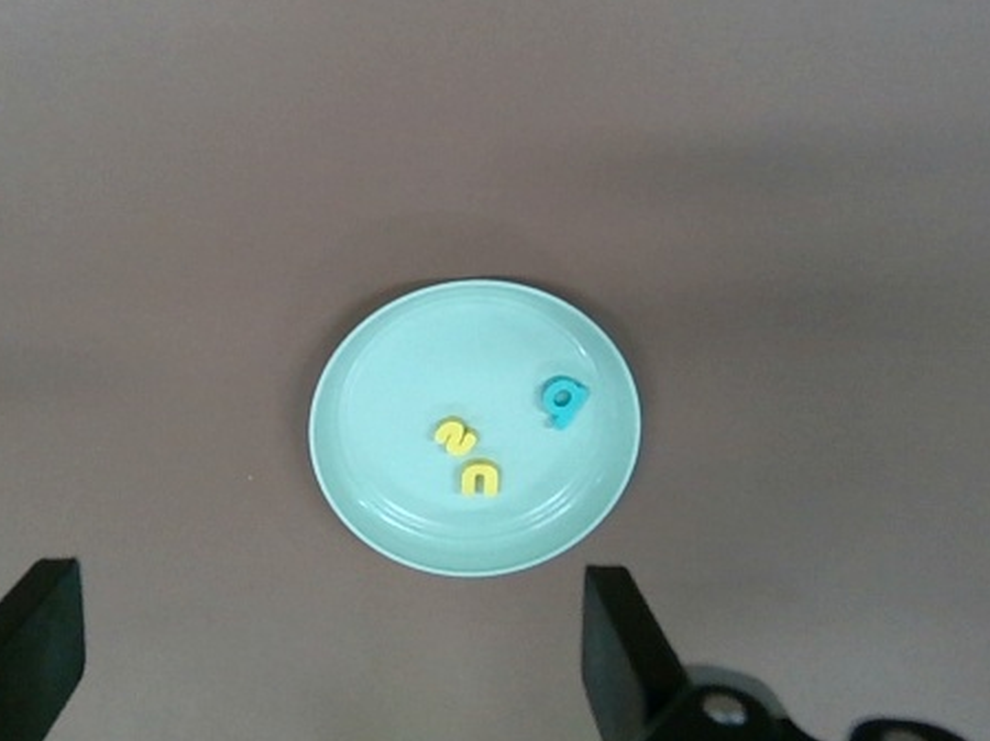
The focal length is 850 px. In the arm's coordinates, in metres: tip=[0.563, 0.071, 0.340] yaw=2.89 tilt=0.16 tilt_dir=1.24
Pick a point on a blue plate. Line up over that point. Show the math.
Blue plate: pixel (467, 352)
Where the gripper would land: (379, 213)
Error right in the picture ≈ 0.051 m
Error up in the picture ≈ -0.087 m
Picture right, in the arm's axes = (cos(yaw), sin(yaw)) = (cos(2.89), sin(2.89)) = (-0.969, 0.249)
Picture up, in the arm's axes = (-sin(yaw), cos(yaw)) = (-0.249, -0.969)
Move = error right · picture right + error up · picture up = 0.051 · (-0.969, 0.249) + (-0.087) · (-0.249, -0.969) = (-0.028, 0.097) m
Target = tip + move = (0.563, 0.071) + (-0.028, 0.097) = (0.535, 0.168) m
Length of the move = √((-0.028)² + 0.097²) = 0.101 m
Lined up before the move (within 0.02 m)? 0.101 ≥ 0.02, so no
